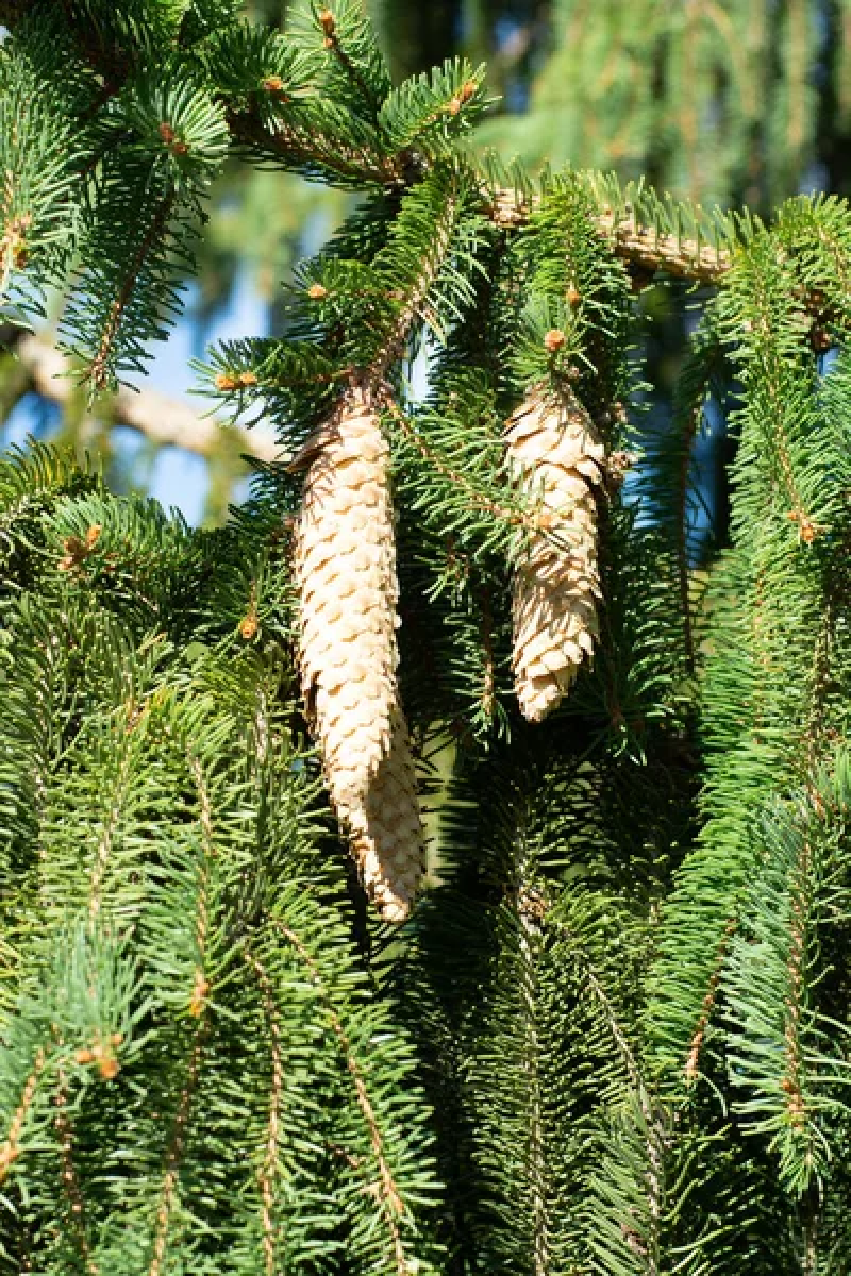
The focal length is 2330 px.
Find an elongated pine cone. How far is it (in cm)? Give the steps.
Pixel: (356, 651)
Edge pixels: (347, 396), (390, 919)
Size in pixels = √((390 - 347)² + (919 - 396)²) = 525 px
Real size ≈ 14.0 cm
Depth = focal length · real size / size in pixels = 2330 · 14.0 / 525 = 62.1 cm
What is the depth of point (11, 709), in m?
0.612
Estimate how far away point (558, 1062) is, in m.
0.647
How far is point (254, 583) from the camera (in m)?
0.642
